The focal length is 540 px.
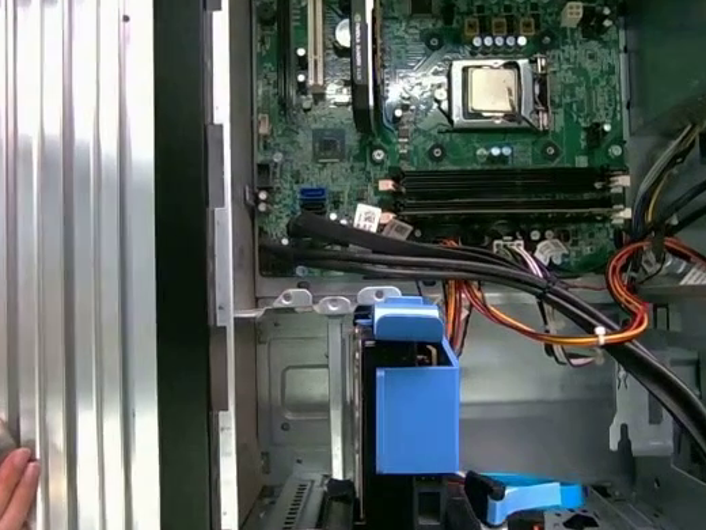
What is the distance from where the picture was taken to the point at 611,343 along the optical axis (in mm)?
263

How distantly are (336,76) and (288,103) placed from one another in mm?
36

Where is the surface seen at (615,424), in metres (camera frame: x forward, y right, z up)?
(0.299, 0.151, -0.092)

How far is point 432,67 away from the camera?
0.360 meters

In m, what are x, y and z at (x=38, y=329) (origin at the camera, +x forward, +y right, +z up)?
(0.374, -0.217, -0.045)

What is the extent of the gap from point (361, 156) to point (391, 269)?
0.108 metres

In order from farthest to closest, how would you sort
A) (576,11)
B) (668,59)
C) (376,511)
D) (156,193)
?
(576,11) > (668,59) > (156,193) > (376,511)

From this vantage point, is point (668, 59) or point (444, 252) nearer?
point (444, 252)

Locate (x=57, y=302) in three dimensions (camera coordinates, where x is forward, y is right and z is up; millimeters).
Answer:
(375, -204, -26)

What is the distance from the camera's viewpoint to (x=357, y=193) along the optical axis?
13.96 inches

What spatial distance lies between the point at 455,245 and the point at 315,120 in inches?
5.00

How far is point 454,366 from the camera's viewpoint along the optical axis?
0.128 m

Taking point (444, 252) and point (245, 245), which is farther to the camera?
point (245, 245)

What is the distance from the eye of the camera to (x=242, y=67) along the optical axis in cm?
33.4

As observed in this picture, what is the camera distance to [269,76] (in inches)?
14.29

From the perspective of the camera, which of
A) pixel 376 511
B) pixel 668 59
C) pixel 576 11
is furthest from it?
pixel 576 11

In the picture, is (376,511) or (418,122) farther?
(418,122)

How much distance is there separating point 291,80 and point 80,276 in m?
0.197

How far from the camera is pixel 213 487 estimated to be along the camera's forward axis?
0.194 meters

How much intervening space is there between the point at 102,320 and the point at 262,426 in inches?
5.24

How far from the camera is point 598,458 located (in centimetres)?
35.3

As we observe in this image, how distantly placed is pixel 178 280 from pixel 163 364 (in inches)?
1.22

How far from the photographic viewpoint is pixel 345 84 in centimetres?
35.9
